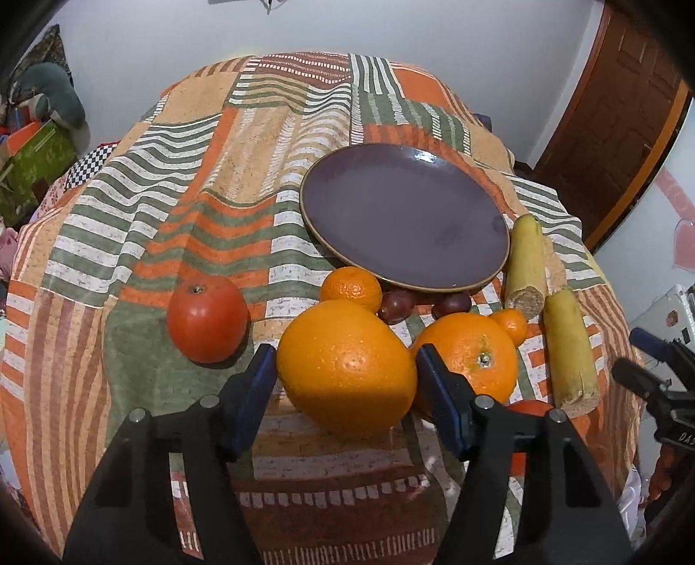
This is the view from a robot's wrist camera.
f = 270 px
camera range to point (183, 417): 6 centimeters
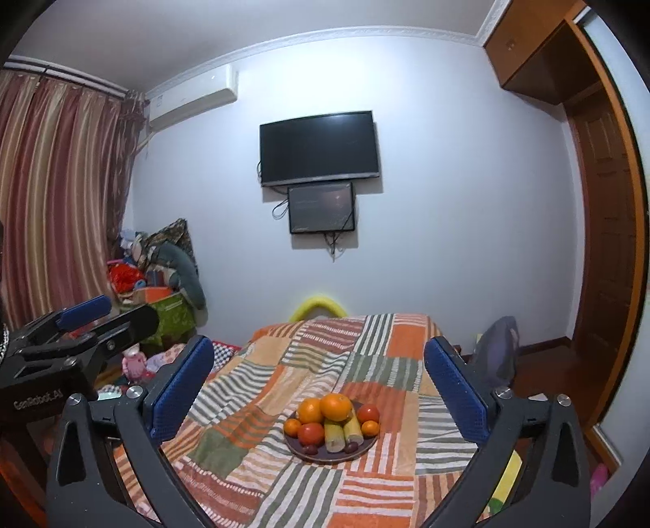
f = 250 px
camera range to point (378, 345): 74 centimeters
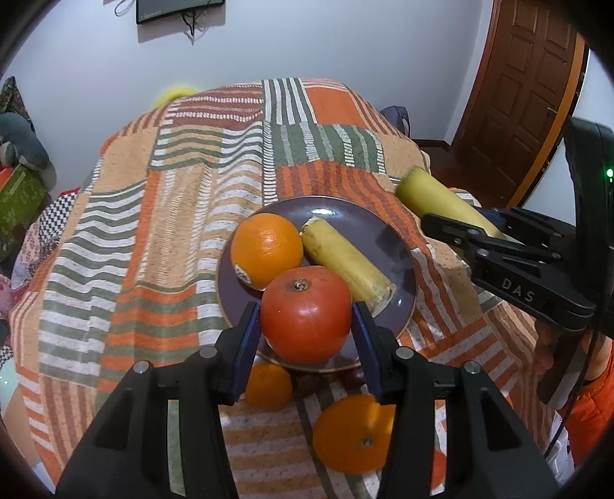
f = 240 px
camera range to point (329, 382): 17 centimeters
